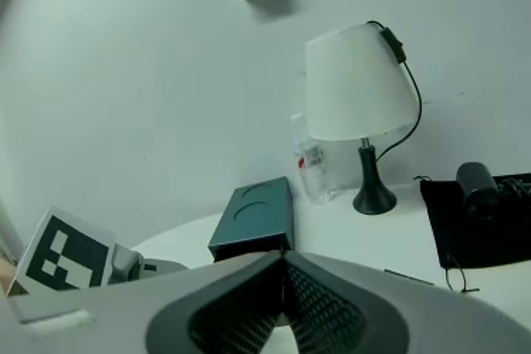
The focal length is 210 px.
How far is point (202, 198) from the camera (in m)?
0.64
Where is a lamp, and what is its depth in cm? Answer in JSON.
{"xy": [357, 88], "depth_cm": 30.8}
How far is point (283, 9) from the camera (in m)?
0.46
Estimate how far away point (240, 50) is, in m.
0.50
